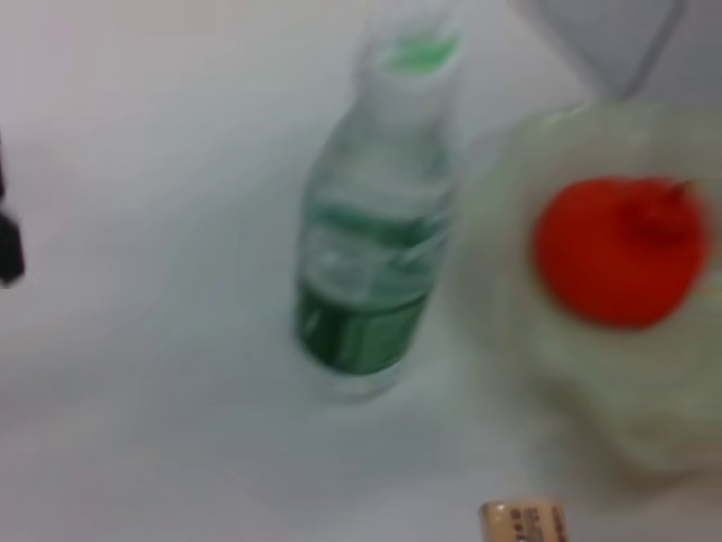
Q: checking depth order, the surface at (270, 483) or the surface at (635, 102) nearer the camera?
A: The surface at (270, 483)
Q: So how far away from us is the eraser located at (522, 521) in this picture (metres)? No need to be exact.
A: Around 0.31 m
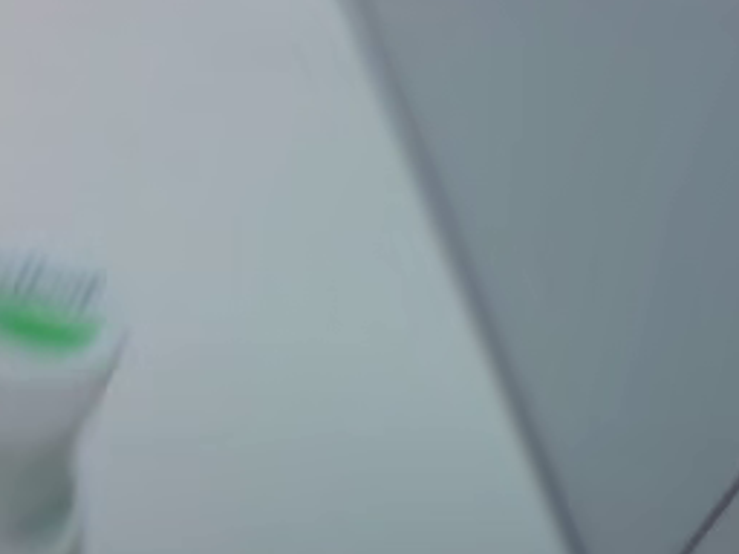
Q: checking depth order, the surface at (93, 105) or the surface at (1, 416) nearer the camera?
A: The surface at (1, 416)
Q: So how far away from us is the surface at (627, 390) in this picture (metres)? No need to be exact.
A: Around 0.58 m
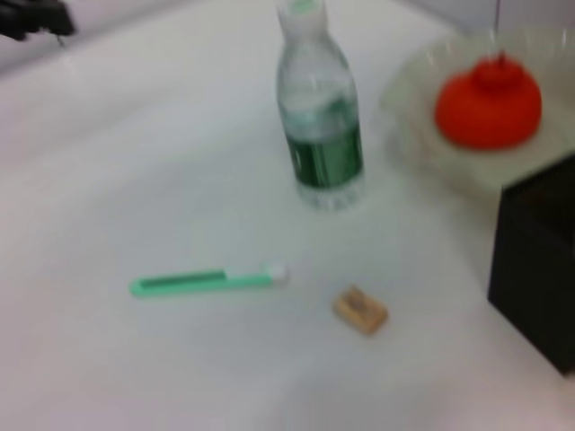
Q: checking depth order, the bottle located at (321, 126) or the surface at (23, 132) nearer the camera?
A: The bottle located at (321, 126)
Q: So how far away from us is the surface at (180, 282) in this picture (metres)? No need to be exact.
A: Around 0.43 m
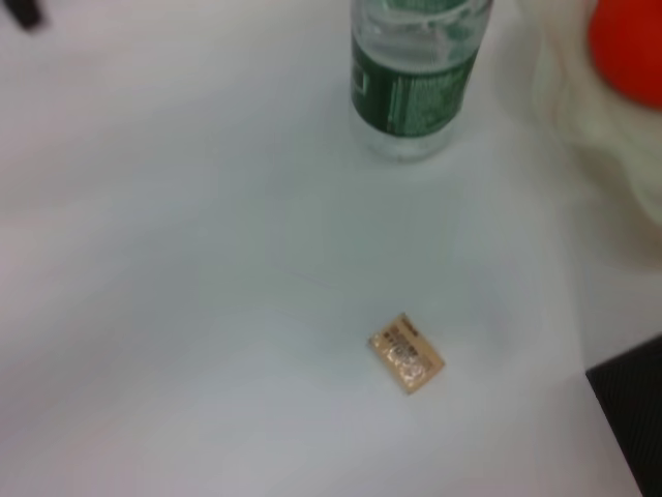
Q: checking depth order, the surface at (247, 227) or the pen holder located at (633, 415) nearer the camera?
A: The pen holder located at (633, 415)
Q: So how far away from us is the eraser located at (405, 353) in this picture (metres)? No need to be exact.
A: Around 0.29 m
